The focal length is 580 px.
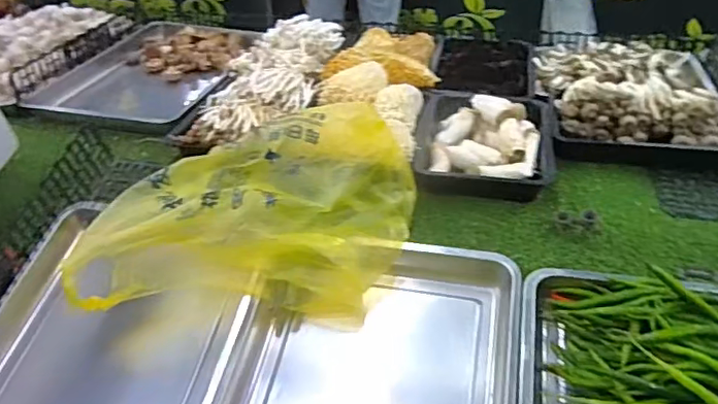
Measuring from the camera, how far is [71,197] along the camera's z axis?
41.23 inches

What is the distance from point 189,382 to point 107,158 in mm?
516

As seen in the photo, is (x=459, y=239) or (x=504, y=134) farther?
(x=504, y=134)

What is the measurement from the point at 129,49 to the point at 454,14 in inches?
49.01

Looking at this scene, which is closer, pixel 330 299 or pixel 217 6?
pixel 330 299

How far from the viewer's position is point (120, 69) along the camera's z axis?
5.222ft

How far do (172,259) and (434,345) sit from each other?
1.363ft

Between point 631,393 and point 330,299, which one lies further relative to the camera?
point 330,299

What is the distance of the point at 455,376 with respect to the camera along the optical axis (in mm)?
836

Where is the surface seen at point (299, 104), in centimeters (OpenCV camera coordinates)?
(-12.7, -20.8, 123.6)

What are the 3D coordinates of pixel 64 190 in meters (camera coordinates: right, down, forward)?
(-0.525, -0.021, 1.030)

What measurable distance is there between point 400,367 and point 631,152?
25.36 inches

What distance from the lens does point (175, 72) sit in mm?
1517

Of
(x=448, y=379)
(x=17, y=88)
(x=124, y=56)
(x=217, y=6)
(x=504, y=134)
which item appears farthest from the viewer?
(x=217, y=6)

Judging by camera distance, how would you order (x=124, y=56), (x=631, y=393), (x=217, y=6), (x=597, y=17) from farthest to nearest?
(x=217, y=6) → (x=597, y=17) → (x=124, y=56) → (x=631, y=393)

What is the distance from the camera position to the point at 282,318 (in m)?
0.887

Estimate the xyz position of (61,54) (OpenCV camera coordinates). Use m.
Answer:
(-0.722, -0.359, 1.402)

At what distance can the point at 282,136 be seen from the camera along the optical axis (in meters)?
0.965

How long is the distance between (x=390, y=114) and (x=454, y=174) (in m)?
0.183

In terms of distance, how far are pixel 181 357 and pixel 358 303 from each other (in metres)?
0.284

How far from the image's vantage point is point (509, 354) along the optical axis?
0.802m

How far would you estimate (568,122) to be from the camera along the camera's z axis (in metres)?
1.154

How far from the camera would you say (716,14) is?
6.963 feet
